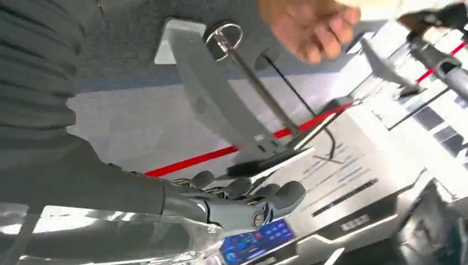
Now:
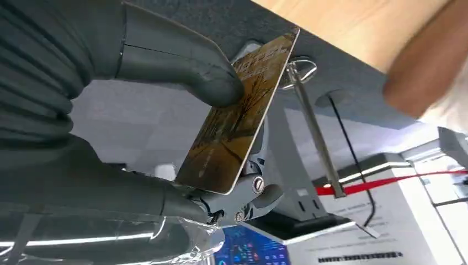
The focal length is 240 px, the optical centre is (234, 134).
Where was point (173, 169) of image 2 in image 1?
hidden
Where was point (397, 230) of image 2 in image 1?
[366, 161]
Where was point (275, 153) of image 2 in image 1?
[226, 114]
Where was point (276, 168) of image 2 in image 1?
[229, 124]
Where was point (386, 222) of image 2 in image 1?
[355, 158]
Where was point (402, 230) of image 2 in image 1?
[370, 159]
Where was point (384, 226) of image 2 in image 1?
[355, 162]
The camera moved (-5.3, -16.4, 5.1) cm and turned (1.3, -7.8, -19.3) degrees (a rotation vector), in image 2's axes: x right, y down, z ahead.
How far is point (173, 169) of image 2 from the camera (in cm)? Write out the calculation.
In image 1: hidden, so can't triangulate
Depth ≈ 303.3 cm
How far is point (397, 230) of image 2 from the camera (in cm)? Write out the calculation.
In image 1: (366, 161)
Lens distortion: small
With the camera's turn undone = (366, 161) rotated by (-1.3, 7.8, 19.3) degrees = (393, 221)
Disparity in y = 221 - 230 = -9 px, too small to triangulate
Depth ≈ 448.3 cm
